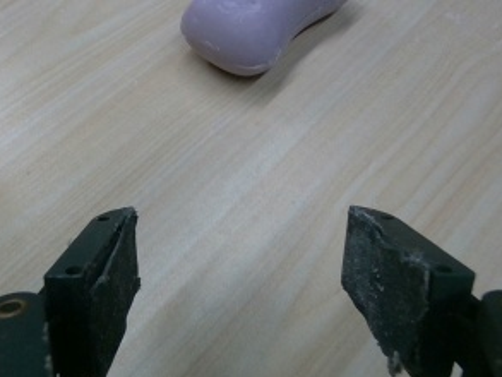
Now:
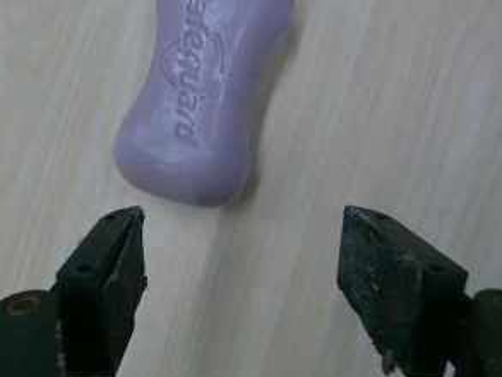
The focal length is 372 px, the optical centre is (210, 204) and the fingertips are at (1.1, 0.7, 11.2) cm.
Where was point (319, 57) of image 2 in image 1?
[362, 38]
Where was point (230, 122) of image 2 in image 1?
[284, 6]
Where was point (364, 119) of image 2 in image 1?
[383, 82]
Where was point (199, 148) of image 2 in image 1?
[255, 4]
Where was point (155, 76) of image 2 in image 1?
out of view
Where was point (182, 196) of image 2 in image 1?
[228, 42]
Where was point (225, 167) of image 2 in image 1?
[268, 27]
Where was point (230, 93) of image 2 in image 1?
out of view
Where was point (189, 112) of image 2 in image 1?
out of view
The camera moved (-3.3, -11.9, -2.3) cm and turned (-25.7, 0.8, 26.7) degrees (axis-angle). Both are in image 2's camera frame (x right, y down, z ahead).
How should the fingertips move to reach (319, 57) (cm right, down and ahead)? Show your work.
In image 1: (362, 38)
Lens distortion: small
Corrected for the turn = (362, 38) rotated by (25.7, -0.8, -26.7) degrees = (243, -316)
Parallax in y = -316 - 57 = -373 px
Pixels from centre = -316 - 204 = -520 px
Depth = (focal length * move down - pixels from centre * move ahead) / parallax = (372 * (-11.9) - (-520) * (-2.3)) / (-373) = (-4426.8 - 1196) / (-373) = -5622.8 / (-373) = 15.1 cm
Right of the camera = (x - centre x) * depth / focal length = (319 - 210) * 15.1 / 372 = 4.4 cm
Down from the camera = (y - centre y) * depth / focal length = (57 - 204) * 15.1 / 372 = -6.0 cm
Offset = (right, down, depth) - fingertips = (4.4, -6.0, 15.1) - (1.1, 0.7, 11.2) = (3.3, -6.7, 3.9) cm
Between the fingers? no
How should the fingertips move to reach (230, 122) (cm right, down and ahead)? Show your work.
In image 1: (284, 6)
Lens distortion: small
Corrected for the turn = (284, 6) rotated by (25.7, -0.8, -26.7) degrees = (117, -317)
Parallax in y = -317 - 122 = -439 px
Pixels from centre = -317 - 204 = -521 px
Depth = (focal length * move down - pixels from centre * move ahead) / parallax = (372 * (-11.9) - (-521) * (-2.3)) / (-439) = (-4426.8 - 1198.3) / (-439) = -5625.1 / (-439) = 12.8 cm
Right of the camera = (x - centre x) * depth / focal length = (230 - 210) * 12.8 / 372 = 0.7 cm
Down from the camera = (y - centre y) * depth / focal length = (122 - 204) * 12.8 / 372 = -2.8 cm
Offset = (right, down, depth) - fingertips = (0.7, -2.8, 12.8) - (1.1, 0.7, 11.2) = (-0.4, -3.5, 1.6) cm
Between the fingers? no
